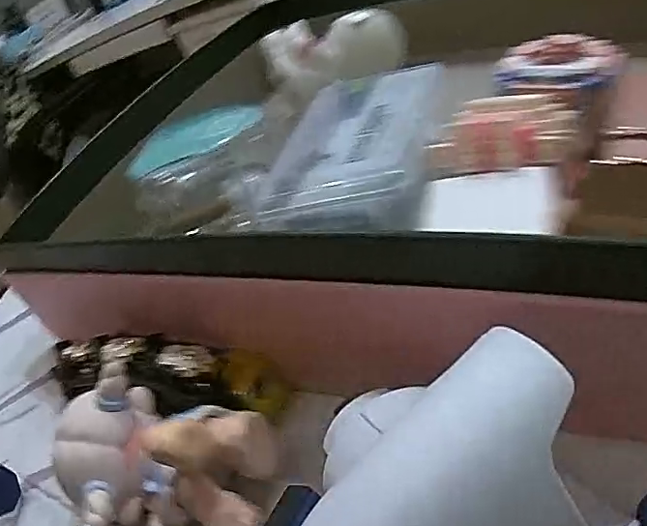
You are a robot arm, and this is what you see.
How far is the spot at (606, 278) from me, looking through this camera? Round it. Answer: The distance from the camera to the spot at (606, 278) comes out to 0.09 m.
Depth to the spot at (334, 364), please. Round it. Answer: The distance from the camera to the spot at (334, 364) is 0.16 m.
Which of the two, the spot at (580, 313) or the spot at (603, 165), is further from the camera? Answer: Depth comparison of the spot at (580, 313) and the spot at (603, 165): the farther is the spot at (603, 165).
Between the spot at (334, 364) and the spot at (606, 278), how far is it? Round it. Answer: The spot at (606, 278) and the spot at (334, 364) sit about 0.08 m from each other.
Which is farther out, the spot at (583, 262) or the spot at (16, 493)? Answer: From the camera's viewpoint, the farther of the spot at (583, 262) and the spot at (16, 493) is the spot at (16, 493).
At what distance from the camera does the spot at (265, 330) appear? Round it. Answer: In camera coordinates, the spot at (265, 330) has a depth of 0.16 m.
